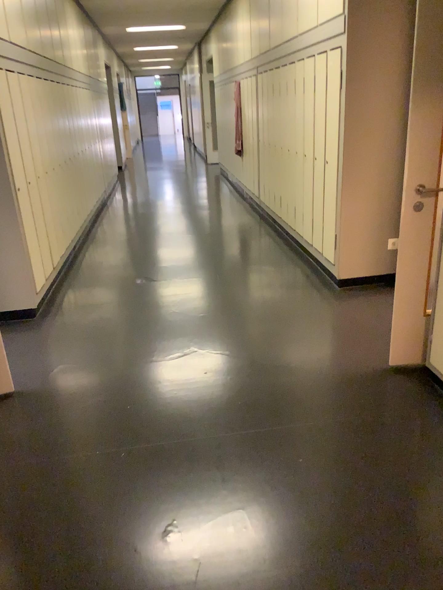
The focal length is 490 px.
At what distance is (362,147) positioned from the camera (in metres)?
3.59

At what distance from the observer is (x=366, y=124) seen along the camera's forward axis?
11.6ft

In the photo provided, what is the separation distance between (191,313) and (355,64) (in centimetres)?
210

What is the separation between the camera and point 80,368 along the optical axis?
9.79 feet

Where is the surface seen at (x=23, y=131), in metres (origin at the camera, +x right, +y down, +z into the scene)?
(-1.45, -1.16, 3.59)

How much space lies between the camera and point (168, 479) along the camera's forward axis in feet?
6.72

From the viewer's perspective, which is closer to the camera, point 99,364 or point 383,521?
point 383,521

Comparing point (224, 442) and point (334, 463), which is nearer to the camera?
point (334, 463)

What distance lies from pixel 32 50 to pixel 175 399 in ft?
11.4

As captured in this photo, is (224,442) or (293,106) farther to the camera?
(293,106)

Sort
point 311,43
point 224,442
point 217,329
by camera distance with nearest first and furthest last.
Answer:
point 224,442, point 217,329, point 311,43

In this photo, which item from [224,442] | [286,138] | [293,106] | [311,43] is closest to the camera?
[224,442]

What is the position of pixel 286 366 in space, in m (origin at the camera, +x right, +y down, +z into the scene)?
(0.38, 0.46, 2.87)

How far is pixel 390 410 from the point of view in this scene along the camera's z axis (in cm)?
239

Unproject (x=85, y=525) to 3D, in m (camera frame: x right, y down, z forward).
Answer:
(-0.51, 0.90, 1.85)

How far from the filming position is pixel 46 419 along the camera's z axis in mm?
2496

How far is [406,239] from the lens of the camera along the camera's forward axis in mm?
2436

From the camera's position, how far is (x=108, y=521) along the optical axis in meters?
1.86

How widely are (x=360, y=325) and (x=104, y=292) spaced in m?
2.14

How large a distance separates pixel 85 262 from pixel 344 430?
11.3 ft

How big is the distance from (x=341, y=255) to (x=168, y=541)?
8.75 feet

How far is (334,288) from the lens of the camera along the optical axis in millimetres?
3961

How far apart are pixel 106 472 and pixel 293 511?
2.66 feet
